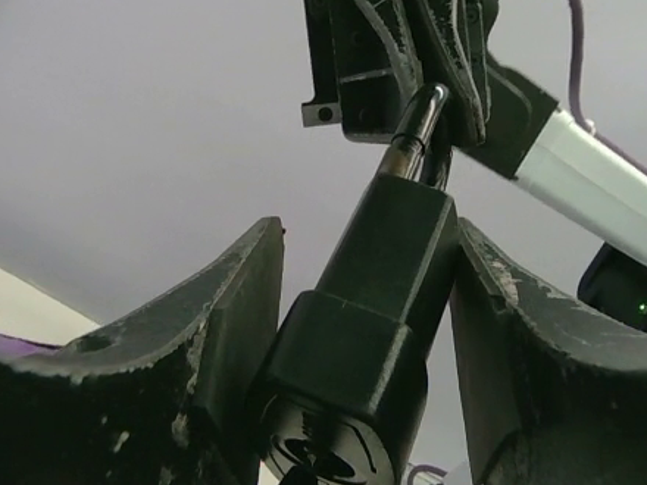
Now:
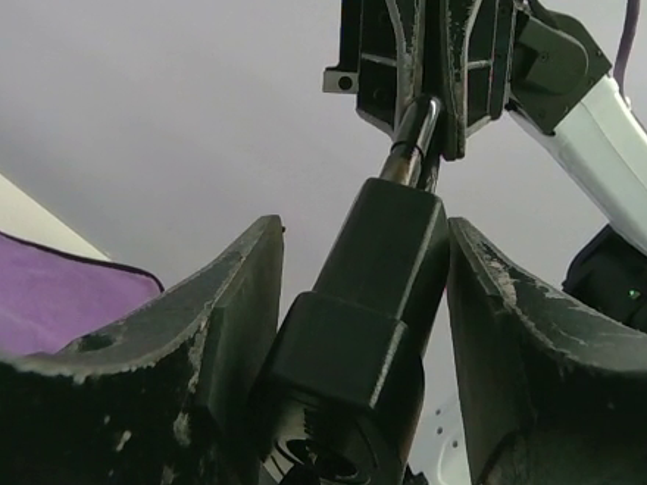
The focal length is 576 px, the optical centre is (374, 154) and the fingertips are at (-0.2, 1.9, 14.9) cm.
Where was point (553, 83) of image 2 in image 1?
[501, 136]
